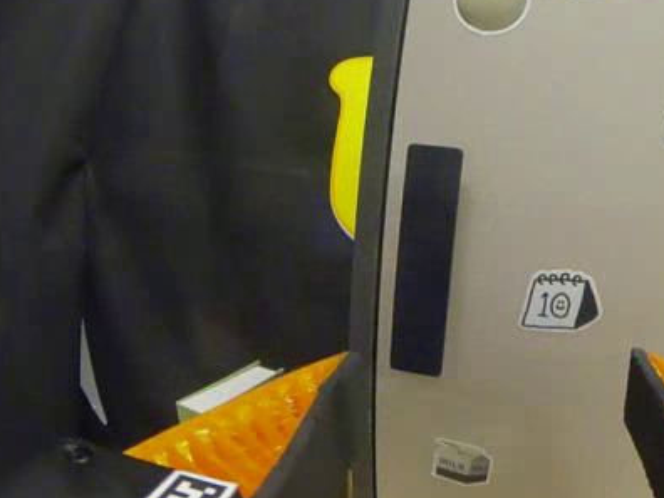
**Based on this photo, what's the distance between the surface at 512,138 and the dark vertical handle located at 426,259? Reply in plain English.**
The vector from the surface at 512,138 to the dark vertical handle located at 426,259 has a length of 9.2 centimetres.

**Guess how far the dark vertical handle located at 426,259 is from the lens. Reply in plain English.**
Measured from the camera, the dark vertical handle located at 426,259 is 30.5 centimetres away.

**quick q: the surface at 203,165 farther from cam than the shoe cabinet located at 656,190?**
Yes

**Please give distance of the surface at 183,306 from the shoe cabinet located at 656,190. Reply in plain English.**
The actual distance between the surface at 183,306 and the shoe cabinet located at 656,190 is close to 85.2 centimetres.

**Compute the depth of the surface at 550,267 in camera coordinates. Reply in plain English.**
The surface at 550,267 sits 29.2 centimetres from the camera.

**If I'm looking through this camera, how far away is the surface at 512,138? Reply in plain English.**
From the lens, the surface at 512,138 is about 28.8 centimetres away.

**delta depth the surface at 562,420 vs the surface at 643,222? Reply in plain English.**
The surface at 562,420 sits deeper in the scene than the surface at 643,222, by 4.4 centimetres.

**For this image, determine the depth of the surface at 183,306. Reply in plain English.**
In camera coordinates, the surface at 183,306 has a depth of 96.8 centimetres.

